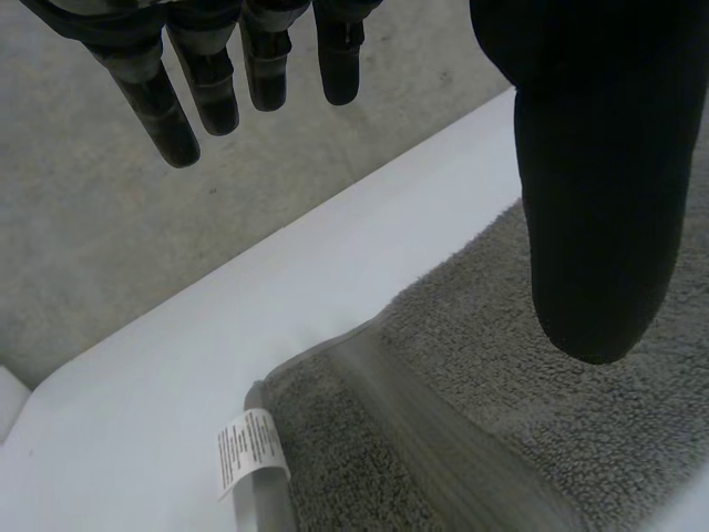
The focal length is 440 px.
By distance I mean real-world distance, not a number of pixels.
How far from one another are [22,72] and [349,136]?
423 mm

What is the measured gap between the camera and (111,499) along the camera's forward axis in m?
0.315

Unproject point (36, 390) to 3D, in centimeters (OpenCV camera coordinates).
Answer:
(-42.5, 16.1, 57.3)

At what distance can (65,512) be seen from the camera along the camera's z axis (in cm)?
32.7

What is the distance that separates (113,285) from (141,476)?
361 mm

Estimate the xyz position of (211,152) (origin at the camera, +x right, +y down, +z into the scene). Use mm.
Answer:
(-204, -166, 612)

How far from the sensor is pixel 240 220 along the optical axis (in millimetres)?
652

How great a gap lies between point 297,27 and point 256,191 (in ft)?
0.786

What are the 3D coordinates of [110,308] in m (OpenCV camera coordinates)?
(-0.347, 0.055, 0.612)

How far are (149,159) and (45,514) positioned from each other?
0.423m

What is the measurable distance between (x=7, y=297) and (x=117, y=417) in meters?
0.290

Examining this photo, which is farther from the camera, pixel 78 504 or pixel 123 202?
pixel 123 202

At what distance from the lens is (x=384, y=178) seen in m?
0.648

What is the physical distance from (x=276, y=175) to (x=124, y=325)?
0.309 metres

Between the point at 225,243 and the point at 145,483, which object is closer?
the point at 145,483

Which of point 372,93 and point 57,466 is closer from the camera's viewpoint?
point 57,466

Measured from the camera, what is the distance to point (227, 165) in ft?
2.051

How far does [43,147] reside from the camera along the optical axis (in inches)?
21.10

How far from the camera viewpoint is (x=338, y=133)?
0.677m

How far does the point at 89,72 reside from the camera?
1.754ft

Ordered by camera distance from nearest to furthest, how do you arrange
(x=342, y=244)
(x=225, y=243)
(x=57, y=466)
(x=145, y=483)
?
(x=145, y=483) < (x=57, y=466) < (x=342, y=244) < (x=225, y=243)

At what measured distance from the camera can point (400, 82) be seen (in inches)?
27.38

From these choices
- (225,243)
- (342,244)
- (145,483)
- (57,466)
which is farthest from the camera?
(225,243)
